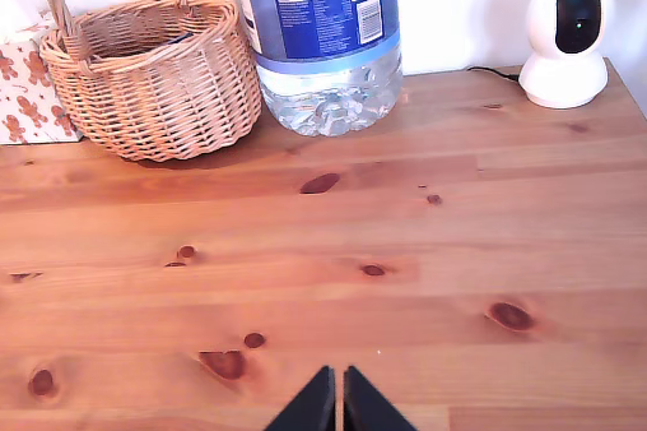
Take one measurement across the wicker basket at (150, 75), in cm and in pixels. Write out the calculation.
Actual size ≈ 20.4 cm
Edges: (44, 60), (250, 51)
Size in pixels = √((250 - 44)² + (60 - 51)²) = 206 px
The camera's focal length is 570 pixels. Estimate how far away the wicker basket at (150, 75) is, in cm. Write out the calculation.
Depth = focal length × actual size / size in pixels = 570 × 20.4 / 206 = 56.4 cm
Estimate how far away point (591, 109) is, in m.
0.599
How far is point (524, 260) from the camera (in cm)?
43.6
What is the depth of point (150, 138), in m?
0.589
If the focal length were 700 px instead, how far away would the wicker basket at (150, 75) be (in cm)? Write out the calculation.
Depth = focal length × actual size / size in pixels = 700 × 20.4 / 206 = 69.3 cm
